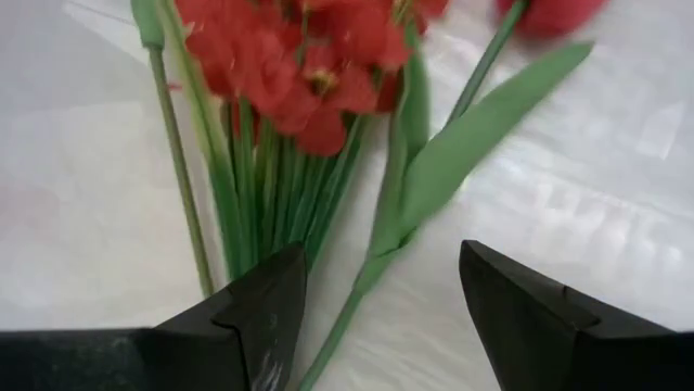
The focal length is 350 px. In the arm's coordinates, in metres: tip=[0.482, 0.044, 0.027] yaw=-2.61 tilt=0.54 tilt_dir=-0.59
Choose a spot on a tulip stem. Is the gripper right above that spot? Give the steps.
Tulip stem: at (392, 235)
Where the gripper would land: (395, 254)
Offset right in the picture ≈ 0.000 m
Offset up in the picture ≈ 0.007 m
Picture right, in the arm's axes = (cos(yaw), sin(yaw)) = (cos(-2.61), sin(-2.61)) = (-0.862, -0.507)
Picture up, in the arm's axes = (-sin(yaw), cos(yaw)) = (0.507, -0.862)
Move = offset right · picture right + offset up · picture up = 0.000 · (-0.862, -0.507) + 0.007 · (0.507, -0.862) = (0.004, -0.006) m
Goal = tip + move = (0.482, 0.044) + (0.004, -0.006) = (0.486, 0.038) m
Length of the move = √(0.004² + (-0.006)²) = 0.007 m
Lined up (within 0.02 m)? 0.007 < 0.02, so yes
